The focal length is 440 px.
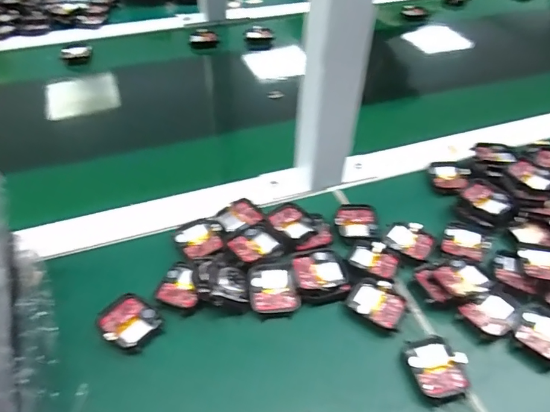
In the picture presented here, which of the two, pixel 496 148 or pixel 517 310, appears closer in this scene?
pixel 517 310

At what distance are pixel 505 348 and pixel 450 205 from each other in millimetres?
149

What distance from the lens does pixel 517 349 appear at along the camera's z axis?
33.5 cm

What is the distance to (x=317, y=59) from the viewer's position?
0.36m

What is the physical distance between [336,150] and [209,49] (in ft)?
1.27

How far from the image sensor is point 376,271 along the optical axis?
373mm

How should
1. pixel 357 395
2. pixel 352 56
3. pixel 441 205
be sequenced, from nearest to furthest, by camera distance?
pixel 357 395
pixel 352 56
pixel 441 205

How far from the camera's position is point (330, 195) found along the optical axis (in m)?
0.45

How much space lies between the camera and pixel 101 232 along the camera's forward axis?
40.6 cm

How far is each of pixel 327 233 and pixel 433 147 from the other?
7.85 inches

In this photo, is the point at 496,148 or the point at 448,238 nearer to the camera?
the point at 448,238

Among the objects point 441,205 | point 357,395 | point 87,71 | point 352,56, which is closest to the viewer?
point 357,395

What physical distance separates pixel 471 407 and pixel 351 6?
0.976 ft

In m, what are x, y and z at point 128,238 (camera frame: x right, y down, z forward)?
(-0.135, 0.030, 0.404)

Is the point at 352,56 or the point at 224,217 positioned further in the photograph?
the point at 224,217

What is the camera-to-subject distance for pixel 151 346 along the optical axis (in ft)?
1.09

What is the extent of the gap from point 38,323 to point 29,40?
536 mm

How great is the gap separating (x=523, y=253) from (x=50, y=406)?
38.8cm

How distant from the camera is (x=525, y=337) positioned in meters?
0.34

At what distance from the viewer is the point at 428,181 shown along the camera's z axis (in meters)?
0.46

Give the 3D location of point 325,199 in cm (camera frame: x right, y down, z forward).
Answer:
(5.1, -0.7, 44.3)

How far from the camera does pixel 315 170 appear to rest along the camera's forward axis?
434 millimetres

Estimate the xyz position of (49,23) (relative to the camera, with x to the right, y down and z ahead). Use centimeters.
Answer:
(-35.9, -29.1, 70.0)
